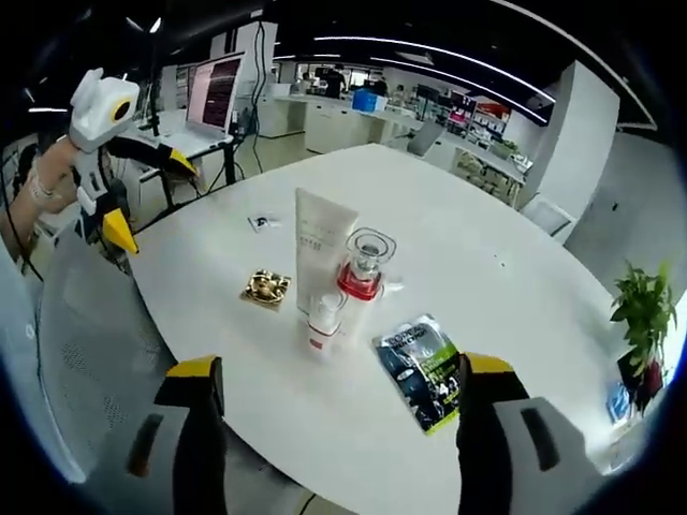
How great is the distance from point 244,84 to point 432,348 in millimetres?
4363

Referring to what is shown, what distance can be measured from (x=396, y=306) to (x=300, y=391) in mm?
194

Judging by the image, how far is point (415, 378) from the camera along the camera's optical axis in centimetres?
25.3

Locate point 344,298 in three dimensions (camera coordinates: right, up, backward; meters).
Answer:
(0.002, -0.036, -0.192)

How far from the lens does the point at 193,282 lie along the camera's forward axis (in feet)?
1.011

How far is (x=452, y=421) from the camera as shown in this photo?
0.210 metres

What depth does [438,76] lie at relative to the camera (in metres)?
3.645

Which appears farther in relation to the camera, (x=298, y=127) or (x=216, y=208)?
(x=298, y=127)

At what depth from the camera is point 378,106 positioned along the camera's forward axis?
2.413m

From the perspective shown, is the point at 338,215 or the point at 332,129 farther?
the point at 332,129

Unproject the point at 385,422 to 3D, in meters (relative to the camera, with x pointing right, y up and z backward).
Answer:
(0.052, -0.194, -0.211)

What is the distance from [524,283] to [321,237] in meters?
0.547

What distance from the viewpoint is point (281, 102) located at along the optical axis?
282.1cm

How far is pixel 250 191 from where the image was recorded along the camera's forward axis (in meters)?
0.529

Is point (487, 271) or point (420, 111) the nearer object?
point (487, 271)

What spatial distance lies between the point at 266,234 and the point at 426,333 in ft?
1.092

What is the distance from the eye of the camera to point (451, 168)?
7.054 ft
